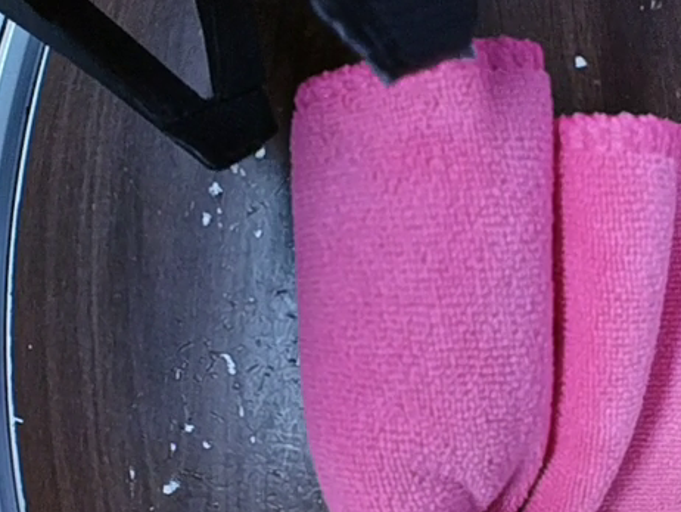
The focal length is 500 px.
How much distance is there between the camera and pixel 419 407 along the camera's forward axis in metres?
0.068

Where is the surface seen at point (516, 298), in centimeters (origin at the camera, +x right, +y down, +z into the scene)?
(2.6, 0.6, 6.9)

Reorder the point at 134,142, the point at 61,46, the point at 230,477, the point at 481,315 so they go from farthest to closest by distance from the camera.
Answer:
the point at 134,142, the point at 230,477, the point at 61,46, the point at 481,315

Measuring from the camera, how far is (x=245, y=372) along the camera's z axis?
0.128 meters

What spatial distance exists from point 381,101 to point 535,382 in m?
0.050

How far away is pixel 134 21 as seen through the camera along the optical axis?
15.8cm

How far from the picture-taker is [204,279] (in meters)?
0.135

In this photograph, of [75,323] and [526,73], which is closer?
[526,73]

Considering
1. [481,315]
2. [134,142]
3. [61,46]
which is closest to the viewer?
[481,315]

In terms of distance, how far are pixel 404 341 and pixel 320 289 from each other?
1.6 centimetres

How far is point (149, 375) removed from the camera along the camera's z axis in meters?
0.141

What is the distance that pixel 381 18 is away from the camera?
0.046 m

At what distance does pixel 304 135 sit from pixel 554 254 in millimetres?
46

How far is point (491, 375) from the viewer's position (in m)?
0.068

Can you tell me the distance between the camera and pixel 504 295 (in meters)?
0.069

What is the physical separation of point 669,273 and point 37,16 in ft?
0.450

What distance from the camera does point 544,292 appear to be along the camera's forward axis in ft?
0.238

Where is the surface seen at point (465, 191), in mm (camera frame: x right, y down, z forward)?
(18, -9, 70)

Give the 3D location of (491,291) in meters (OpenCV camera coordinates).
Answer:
(0.021, 0.005, 0.069)

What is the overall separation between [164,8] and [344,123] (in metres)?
0.119

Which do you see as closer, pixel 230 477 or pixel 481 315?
pixel 481 315

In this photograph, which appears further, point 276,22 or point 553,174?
point 276,22

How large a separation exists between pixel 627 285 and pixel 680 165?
33 millimetres
